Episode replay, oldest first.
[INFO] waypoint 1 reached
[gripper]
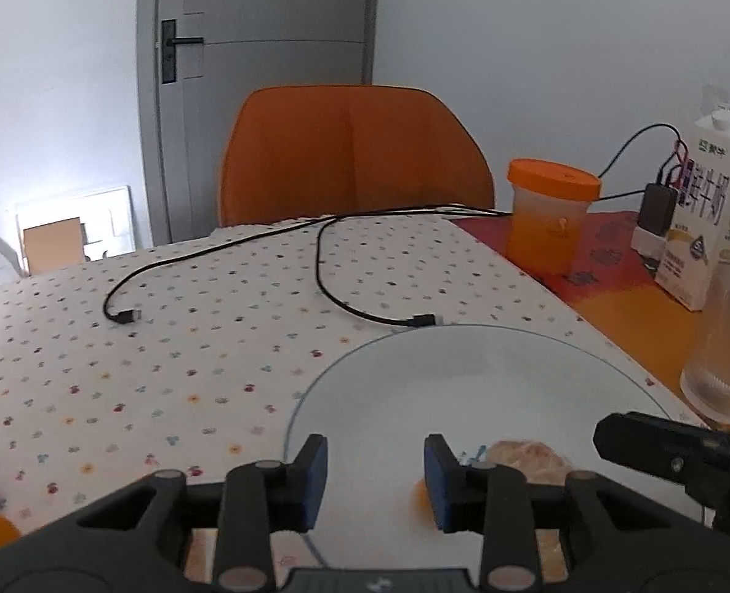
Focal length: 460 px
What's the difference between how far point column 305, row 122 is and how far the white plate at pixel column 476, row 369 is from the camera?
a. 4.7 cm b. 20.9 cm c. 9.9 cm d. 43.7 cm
d. 43.7 cm
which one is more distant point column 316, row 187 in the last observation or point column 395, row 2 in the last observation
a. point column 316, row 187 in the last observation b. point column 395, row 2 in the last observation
b. point column 395, row 2 in the last observation
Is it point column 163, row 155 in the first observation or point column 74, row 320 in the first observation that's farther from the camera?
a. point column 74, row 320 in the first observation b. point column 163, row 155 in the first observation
b. point column 163, row 155 in the first observation
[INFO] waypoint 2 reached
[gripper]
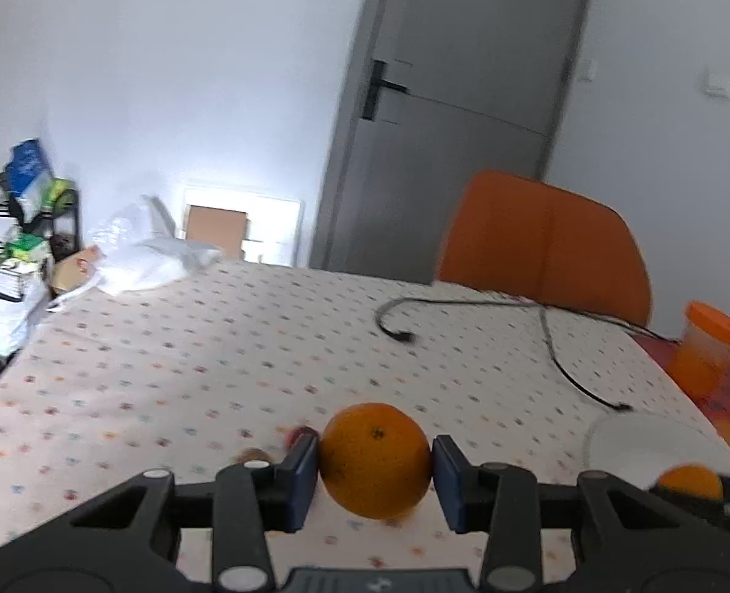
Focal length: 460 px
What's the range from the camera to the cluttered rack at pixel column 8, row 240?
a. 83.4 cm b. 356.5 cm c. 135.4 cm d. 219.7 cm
c. 135.4 cm
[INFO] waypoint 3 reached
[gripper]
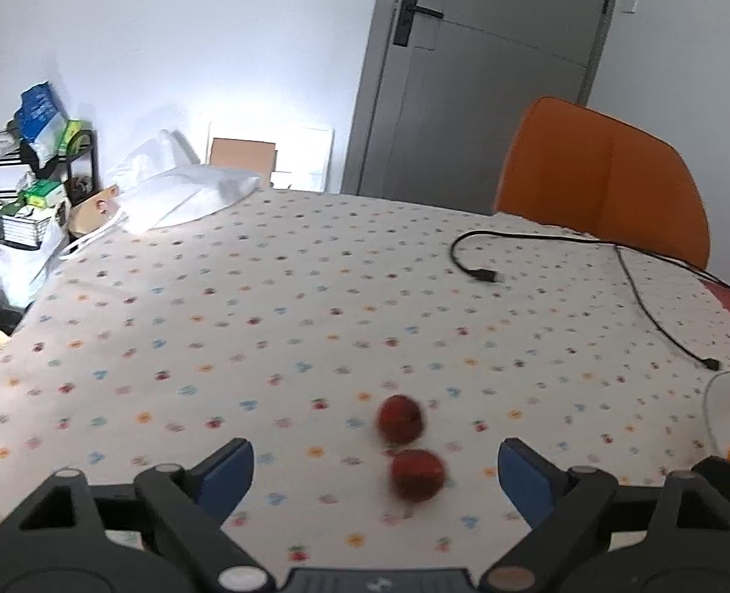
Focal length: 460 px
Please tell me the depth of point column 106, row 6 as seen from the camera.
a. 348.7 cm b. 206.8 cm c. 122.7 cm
c. 122.7 cm
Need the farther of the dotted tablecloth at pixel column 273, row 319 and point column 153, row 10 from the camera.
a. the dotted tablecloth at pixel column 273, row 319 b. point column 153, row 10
b. point column 153, row 10
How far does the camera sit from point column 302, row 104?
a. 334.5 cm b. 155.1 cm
b. 155.1 cm
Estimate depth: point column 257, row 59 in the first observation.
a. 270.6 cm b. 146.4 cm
b. 146.4 cm
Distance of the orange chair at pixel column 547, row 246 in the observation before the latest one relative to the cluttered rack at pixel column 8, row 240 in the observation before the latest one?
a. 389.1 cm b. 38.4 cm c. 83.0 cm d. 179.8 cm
d. 179.8 cm
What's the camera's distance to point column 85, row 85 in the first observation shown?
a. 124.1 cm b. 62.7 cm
a. 124.1 cm
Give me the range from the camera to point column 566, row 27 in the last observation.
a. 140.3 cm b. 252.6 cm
a. 140.3 cm
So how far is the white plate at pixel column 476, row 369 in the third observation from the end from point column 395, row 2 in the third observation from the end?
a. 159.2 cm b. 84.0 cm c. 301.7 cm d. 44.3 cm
a. 159.2 cm
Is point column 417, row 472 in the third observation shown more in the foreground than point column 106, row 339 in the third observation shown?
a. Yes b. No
a. Yes
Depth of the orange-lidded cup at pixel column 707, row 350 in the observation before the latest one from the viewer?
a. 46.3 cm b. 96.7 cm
a. 46.3 cm
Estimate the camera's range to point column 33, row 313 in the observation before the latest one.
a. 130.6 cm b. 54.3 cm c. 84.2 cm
a. 130.6 cm
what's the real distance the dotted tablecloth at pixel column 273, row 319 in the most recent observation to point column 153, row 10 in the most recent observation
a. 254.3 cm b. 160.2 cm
b. 160.2 cm
